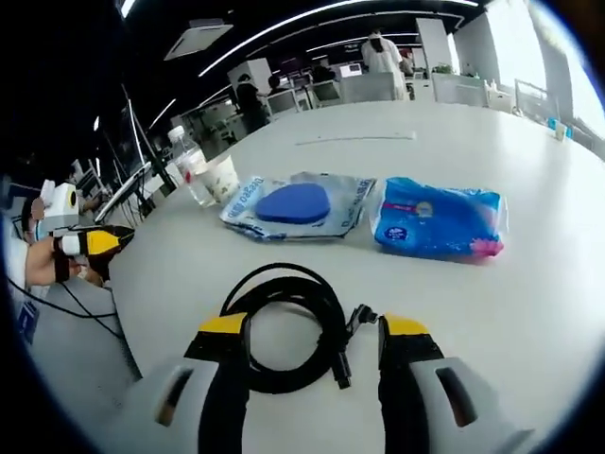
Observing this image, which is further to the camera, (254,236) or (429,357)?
(254,236)

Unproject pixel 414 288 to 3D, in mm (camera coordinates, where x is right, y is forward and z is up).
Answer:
(81, 136, -45)

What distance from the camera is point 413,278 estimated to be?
142 millimetres

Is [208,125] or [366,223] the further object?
[208,125]

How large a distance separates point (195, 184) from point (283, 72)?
3704 mm

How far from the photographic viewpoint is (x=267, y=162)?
1.463 feet

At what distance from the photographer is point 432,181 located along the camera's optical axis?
0.740 ft

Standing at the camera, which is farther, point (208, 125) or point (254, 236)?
point (208, 125)

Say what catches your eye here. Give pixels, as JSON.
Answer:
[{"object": "coiled black cable", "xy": [284, 326]}, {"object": "worktop", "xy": [528, 283]}]

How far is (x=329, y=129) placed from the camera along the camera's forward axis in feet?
1.71

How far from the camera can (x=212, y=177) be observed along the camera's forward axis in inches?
11.11

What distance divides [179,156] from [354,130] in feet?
1.34

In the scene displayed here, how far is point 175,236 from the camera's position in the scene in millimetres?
315

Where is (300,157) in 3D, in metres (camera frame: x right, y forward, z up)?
(-0.023, 0.405, 0.154)

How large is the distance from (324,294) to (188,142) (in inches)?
13.77

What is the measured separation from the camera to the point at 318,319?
13.6cm

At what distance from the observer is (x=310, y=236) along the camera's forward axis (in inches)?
8.07

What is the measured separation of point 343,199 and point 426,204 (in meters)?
0.10
